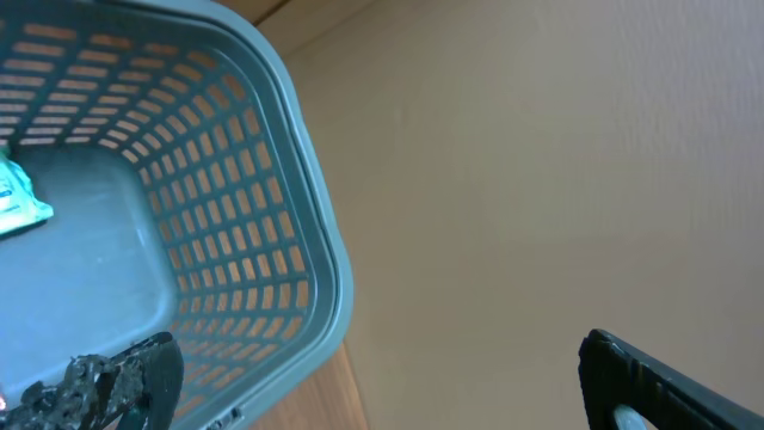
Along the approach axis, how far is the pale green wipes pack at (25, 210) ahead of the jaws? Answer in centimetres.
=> 24.9 cm
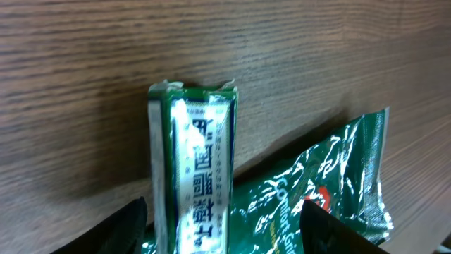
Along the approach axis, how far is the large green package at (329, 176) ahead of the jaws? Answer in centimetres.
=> 6.7 cm
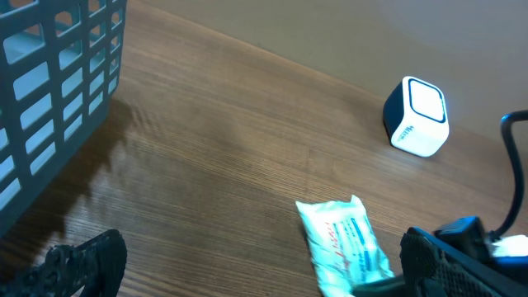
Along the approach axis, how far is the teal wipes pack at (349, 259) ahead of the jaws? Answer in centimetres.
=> 10.5 cm
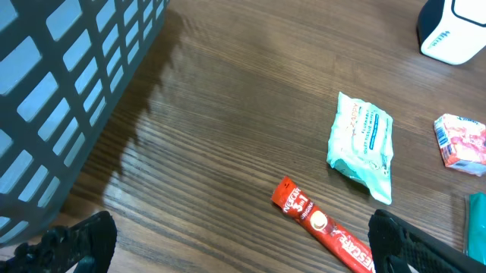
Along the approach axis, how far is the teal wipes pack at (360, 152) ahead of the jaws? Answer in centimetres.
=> 16.2 cm
